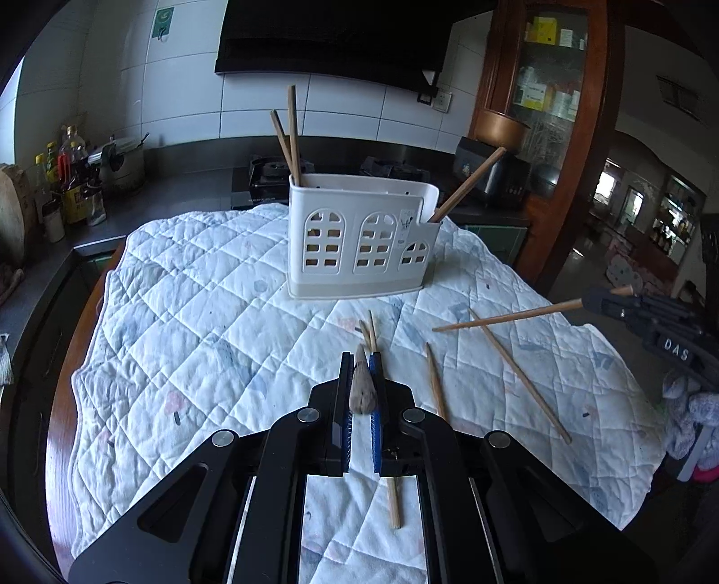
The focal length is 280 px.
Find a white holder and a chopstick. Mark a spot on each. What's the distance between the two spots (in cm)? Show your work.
White holder: at (359, 248), depth ≈ 32.1 cm
Chopstick: at (361, 391), depth ≈ 9.2 cm
Gap across the image ≈ 8.5 cm
Depth gap = 32.1 - 9.2 = 22.9 cm
Distance = √(gap across the image² + depth gap²) = √(8.5² + 22.9²) = 24.4 cm
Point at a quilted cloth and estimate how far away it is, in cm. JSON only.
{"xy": [188, 315], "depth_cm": 28.8}
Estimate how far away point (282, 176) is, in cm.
75.9
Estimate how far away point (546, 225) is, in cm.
96.4
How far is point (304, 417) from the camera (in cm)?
7.8
